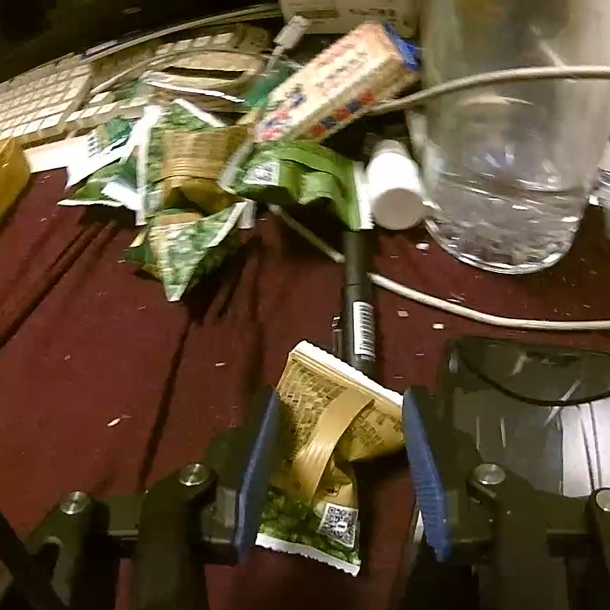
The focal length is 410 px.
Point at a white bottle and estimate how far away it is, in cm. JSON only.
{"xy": [392, 185], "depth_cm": 17.3}
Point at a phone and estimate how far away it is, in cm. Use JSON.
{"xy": [533, 386], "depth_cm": 13.5}
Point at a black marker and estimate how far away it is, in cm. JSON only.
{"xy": [360, 306], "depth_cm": 15.4}
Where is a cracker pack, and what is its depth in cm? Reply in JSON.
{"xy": [338, 84], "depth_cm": 17.6}
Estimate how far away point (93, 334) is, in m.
0.17
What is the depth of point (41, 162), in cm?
27.0
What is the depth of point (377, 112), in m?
0.18
